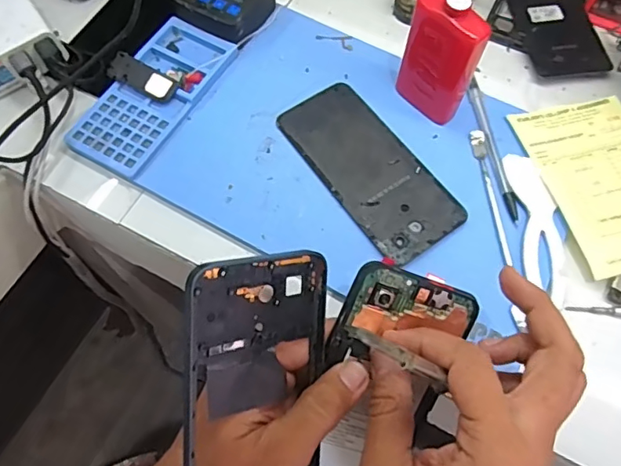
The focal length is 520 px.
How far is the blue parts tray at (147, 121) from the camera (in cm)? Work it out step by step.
Opposite edges: (207, 32), (97, 163)
Physical span: about 14.3 cm
Apparent span = sqrt((207 - 97)^2 + (163 - 32)^2) = 171 px
Distance from the camera = focal length * physical span / apparent span = 520 * 14.3 / 171 = 43.5 cm
